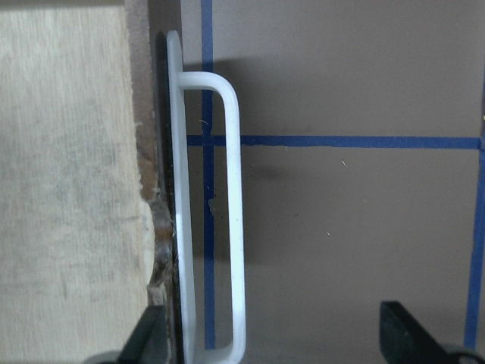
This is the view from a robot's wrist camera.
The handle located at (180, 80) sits 12 cm from the gripper's fingertips.
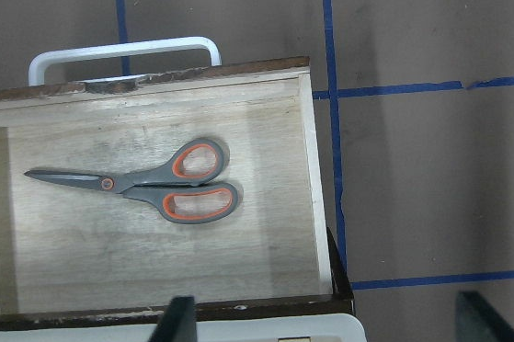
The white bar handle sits 31 cm from the gripper's fingertips.
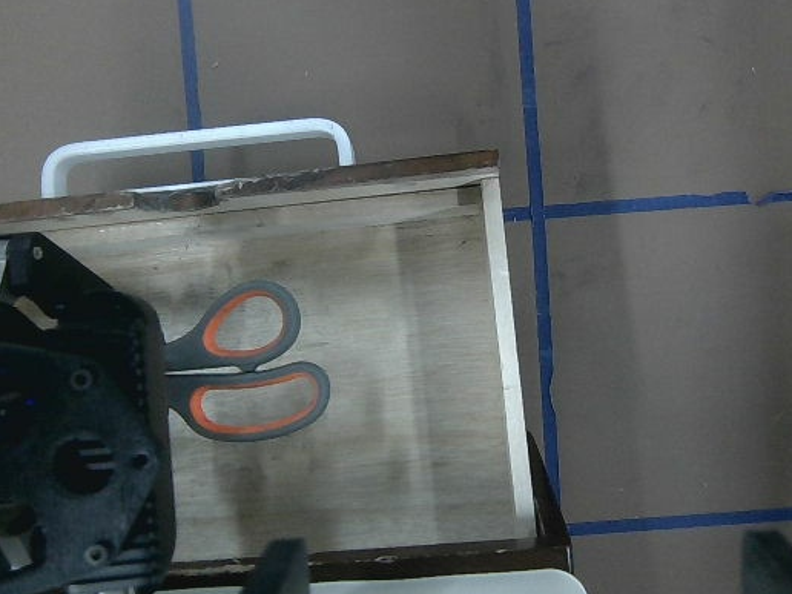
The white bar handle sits 35 cm from the gripper's fingertips.
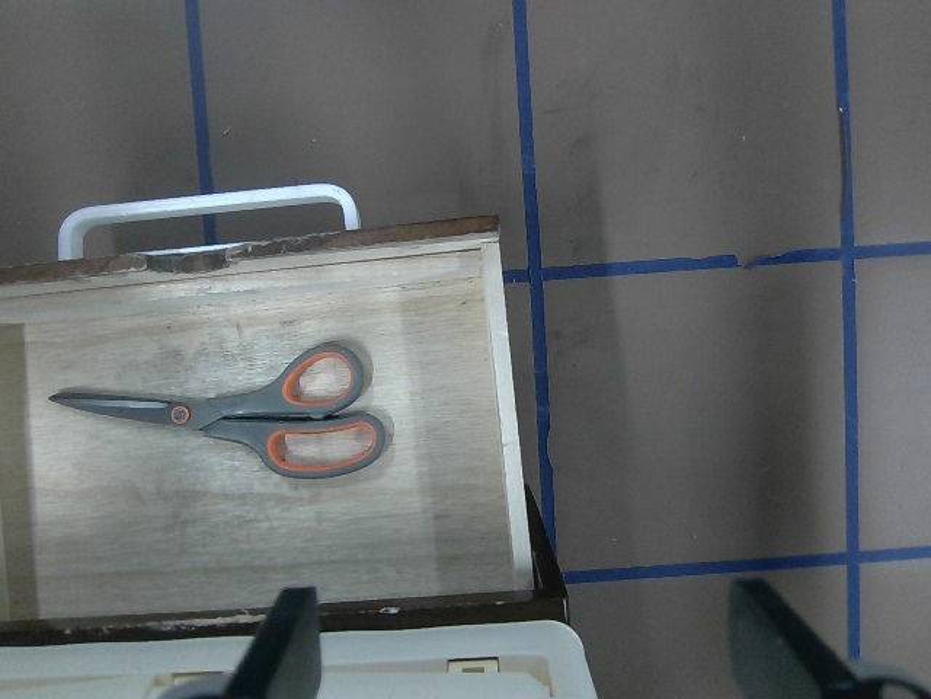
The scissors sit 28 cm from the gripper's fingertips.
